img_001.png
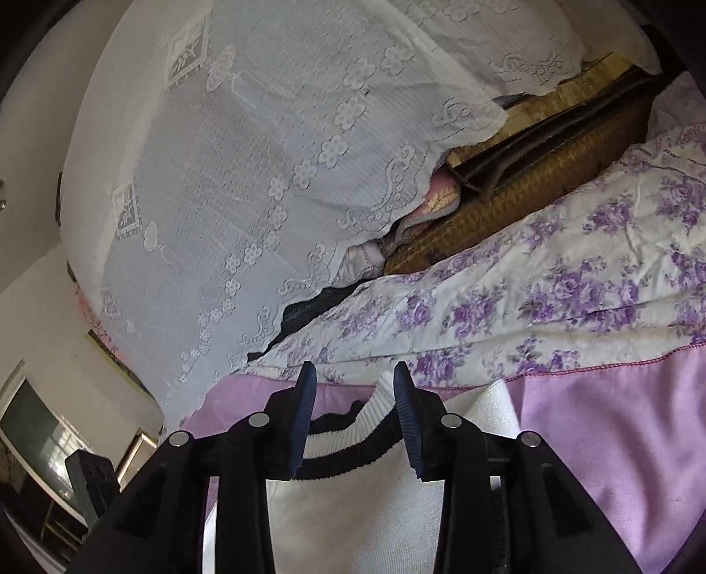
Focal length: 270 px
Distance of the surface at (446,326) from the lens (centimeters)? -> 23.7
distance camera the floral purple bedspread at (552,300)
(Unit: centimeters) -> 16.1
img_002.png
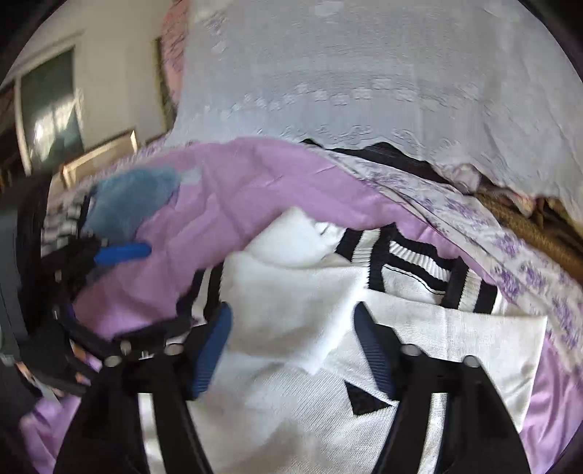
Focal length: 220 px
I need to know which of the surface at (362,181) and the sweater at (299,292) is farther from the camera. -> surface at (362,181)
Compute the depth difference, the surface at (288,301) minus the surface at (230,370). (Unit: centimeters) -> 4.3
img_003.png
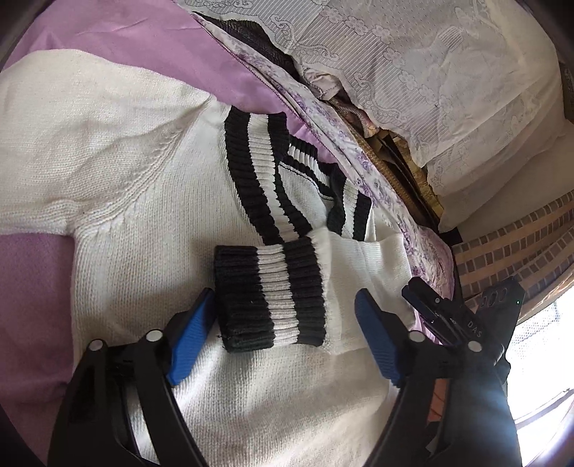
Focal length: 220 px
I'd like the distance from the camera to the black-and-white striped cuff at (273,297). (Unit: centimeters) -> 11.3
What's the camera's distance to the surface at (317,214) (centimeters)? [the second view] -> 33.2
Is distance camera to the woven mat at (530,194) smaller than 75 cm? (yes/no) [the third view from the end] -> Yes.
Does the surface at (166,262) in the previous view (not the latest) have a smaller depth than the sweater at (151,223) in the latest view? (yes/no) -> No.
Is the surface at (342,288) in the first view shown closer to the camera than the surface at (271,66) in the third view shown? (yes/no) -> No.
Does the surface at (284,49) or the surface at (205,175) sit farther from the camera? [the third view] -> surface at (284,49)
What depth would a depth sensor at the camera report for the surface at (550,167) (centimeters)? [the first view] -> 27.4
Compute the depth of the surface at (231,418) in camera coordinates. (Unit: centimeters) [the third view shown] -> 7.7
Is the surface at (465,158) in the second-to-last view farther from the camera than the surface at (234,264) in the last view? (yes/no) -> Yes.
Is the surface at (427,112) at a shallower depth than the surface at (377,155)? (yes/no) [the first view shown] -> Yes.
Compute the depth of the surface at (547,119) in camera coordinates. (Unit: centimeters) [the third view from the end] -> 24.4
